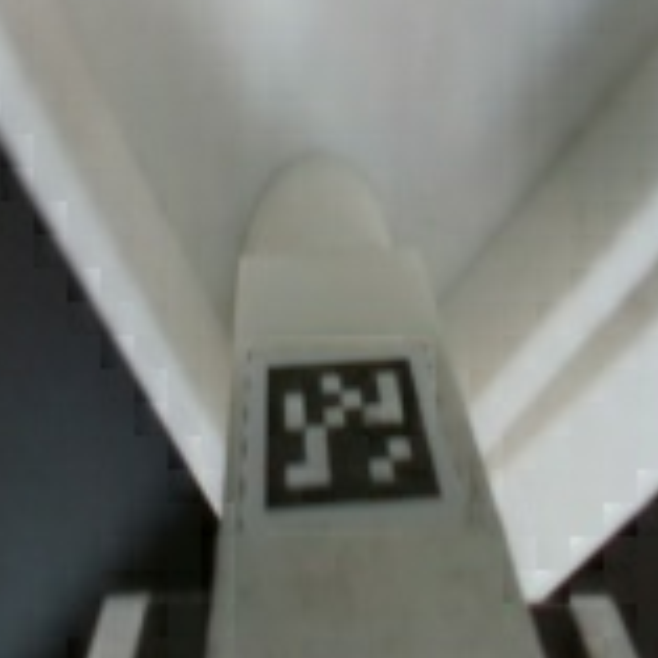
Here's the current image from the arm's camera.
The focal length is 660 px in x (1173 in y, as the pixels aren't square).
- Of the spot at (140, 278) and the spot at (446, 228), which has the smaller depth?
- The spot at (140, 278), I think.
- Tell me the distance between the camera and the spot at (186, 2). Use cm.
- I'd estimate 12.6cm.
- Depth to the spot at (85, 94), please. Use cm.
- I'd estimate 12.3cm.
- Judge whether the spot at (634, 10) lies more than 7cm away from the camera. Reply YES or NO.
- YES
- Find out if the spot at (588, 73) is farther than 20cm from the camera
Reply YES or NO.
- NO
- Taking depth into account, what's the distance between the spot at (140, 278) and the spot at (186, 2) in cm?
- They're about 3.3cm apart.
